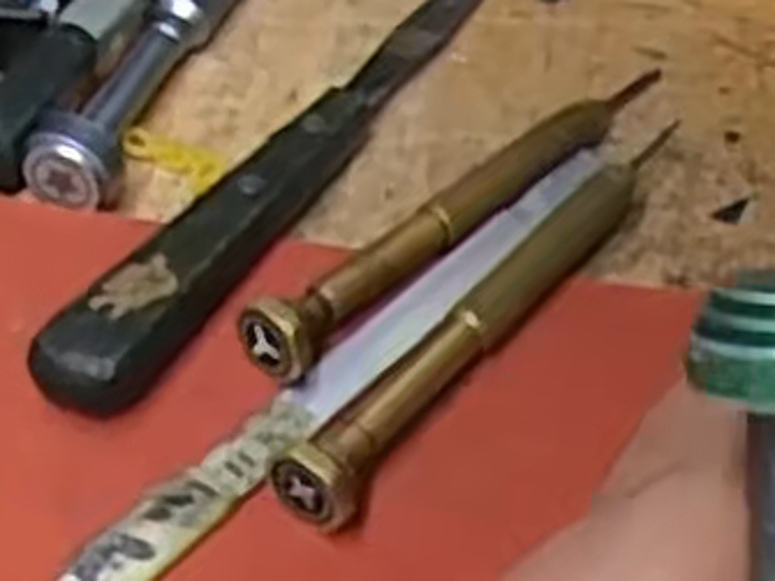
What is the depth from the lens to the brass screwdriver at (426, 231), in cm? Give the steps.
Edges: (268, 376), (657, 70)
Physical span across the line of sight ≈ 8.7 cm
Apparent span = √((657 - 268)² + (376 - 70)²) = 495 px
Focal length ≈ 1600 px
Distance from the camera = focal length × physical span / apparent span = 1600 × 8.7 / 495 = 28.1 cm
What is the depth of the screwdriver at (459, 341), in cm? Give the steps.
Edges: (290, 510), (675, 126)
Physical span across the line of sight ≈ 9.0 cm
Apparent span = √((675 - 290)² + (510 - 126)²) = 544 px
Distance from the camera = focal length × physical span / apparent span = 1600 × 9.0 / 544 = 26.5 cm
